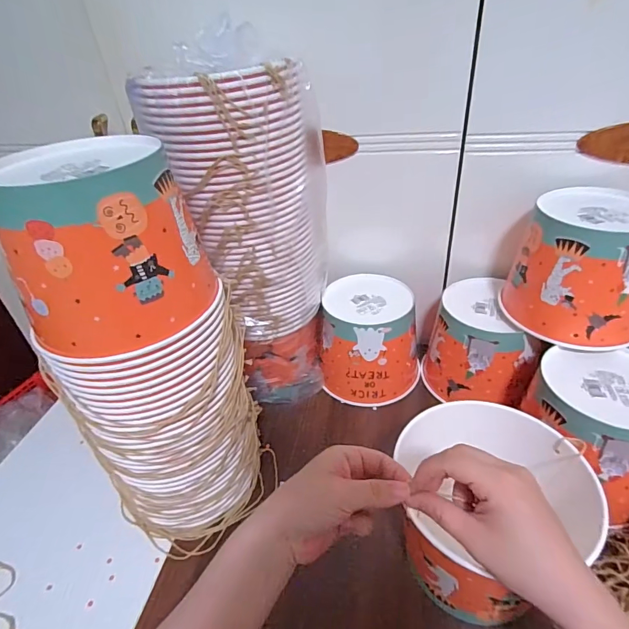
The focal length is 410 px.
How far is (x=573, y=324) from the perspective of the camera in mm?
458

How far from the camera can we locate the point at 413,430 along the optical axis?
393mm

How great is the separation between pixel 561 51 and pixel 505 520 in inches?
31.96

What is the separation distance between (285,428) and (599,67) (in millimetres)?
794

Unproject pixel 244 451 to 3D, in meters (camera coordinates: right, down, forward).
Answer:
(-0.080, 0.157, 0.470)

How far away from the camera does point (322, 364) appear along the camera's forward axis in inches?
24.28

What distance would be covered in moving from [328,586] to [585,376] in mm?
350

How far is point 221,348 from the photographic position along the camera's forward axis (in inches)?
15.33

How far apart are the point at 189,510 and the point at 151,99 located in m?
0.417

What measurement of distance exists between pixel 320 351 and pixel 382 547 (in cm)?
26.9

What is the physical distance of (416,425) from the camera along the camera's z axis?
1.298ft

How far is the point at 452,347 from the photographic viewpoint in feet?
1.804

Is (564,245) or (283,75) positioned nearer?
(283,75)

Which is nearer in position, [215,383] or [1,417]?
[215,383]

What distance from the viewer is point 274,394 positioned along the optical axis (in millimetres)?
605

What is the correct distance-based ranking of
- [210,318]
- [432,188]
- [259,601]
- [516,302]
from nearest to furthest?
[259,601], [210,318], [516,302], [432,188]

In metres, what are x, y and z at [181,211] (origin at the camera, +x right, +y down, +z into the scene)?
(-0.109, -0.084, 0.334)

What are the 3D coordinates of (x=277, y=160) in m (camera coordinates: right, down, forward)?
(-0.037, -0.154, 0.406)

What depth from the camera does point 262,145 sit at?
1.284 feet

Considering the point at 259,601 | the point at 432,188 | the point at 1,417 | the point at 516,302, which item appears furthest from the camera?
the point at 1,417

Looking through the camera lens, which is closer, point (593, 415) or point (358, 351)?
point (593, 415)

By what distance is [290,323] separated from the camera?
532 millimetres

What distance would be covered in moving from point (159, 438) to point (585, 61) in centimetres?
88.5
